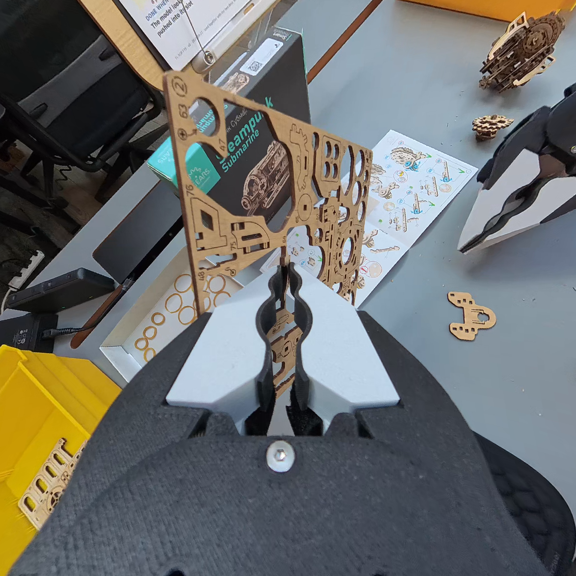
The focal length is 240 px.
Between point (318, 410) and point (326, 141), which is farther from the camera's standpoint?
point (326, 141)

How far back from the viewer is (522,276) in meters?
0.286

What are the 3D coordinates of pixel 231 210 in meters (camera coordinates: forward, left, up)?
(0.289, 0.068, 0.093)

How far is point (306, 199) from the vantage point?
140mm

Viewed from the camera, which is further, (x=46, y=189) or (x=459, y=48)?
(x=46, y=189)

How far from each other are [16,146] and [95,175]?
76.0 cm

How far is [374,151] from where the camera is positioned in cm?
37.5

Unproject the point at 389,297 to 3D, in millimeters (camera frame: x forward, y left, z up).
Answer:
(309, -130, -12)

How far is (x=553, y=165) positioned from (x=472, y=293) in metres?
0.143

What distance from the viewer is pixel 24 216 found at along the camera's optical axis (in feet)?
5.339

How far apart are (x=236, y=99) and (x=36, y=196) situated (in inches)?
81.74

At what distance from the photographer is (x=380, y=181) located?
1.162 feet

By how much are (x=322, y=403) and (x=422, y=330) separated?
269 mm

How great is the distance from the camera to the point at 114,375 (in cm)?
34.9

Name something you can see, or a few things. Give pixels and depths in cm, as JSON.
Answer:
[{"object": "laser-cut wooden parts sheet", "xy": [249, 199], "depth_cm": 30.4}, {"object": "part-built model", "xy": [523, 49], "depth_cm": 33.6}, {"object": "yellow bin", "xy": [37, 405], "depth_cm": 32.6}]

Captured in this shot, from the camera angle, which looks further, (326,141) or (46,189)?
(46,189)

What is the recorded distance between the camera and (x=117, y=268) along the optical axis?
1.327ft

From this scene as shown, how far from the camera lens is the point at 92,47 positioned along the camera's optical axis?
890 millimetres
